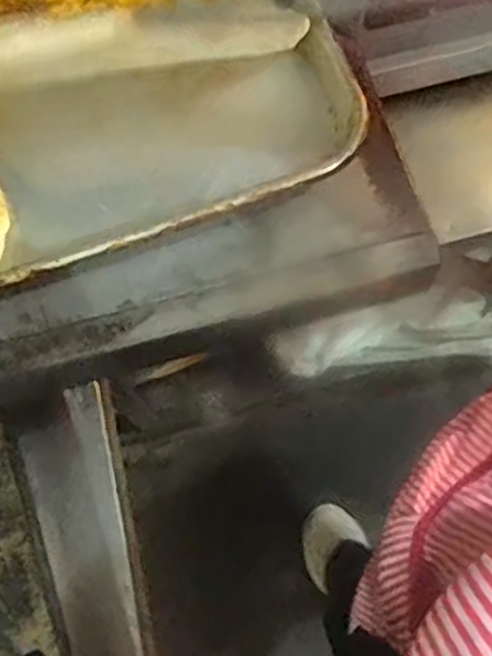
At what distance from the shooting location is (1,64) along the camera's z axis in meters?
0.350

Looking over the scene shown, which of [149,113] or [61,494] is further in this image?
[61,494]

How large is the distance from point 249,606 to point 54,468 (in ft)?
2.614

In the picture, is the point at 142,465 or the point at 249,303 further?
the point at 142,465

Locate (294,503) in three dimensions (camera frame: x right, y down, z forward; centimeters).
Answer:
(8.5, 29.7, 133.5)

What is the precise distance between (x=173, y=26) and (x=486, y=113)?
1.351 feet

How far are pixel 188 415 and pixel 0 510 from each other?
1.922 feet

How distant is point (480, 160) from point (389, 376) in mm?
692

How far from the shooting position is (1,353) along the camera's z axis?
1.288 feet

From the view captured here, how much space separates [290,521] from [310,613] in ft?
0.489

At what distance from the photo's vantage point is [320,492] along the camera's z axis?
4.392 ft

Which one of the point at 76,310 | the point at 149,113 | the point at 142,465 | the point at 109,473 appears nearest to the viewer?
the point at 76,310

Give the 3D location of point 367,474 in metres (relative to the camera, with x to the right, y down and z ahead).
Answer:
(0.214, 0.248, 1.344)

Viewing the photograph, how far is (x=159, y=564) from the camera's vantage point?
1.282 m

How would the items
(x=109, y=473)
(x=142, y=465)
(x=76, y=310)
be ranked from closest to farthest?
1. (x=76, y=310)
2. (x=109, y=473)
3. (x=142, y=465)

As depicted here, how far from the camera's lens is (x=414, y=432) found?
52.51 inches

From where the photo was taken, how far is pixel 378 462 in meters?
1.343

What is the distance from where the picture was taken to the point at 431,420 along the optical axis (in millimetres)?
1328

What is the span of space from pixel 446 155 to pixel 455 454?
0.306m

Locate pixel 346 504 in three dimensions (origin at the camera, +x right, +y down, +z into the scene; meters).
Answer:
(0.174, 0.297, 1.329)

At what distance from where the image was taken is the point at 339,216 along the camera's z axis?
0.409 metres

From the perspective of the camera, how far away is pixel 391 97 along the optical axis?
2.196 feet

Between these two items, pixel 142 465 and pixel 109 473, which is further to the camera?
pixel 142 465
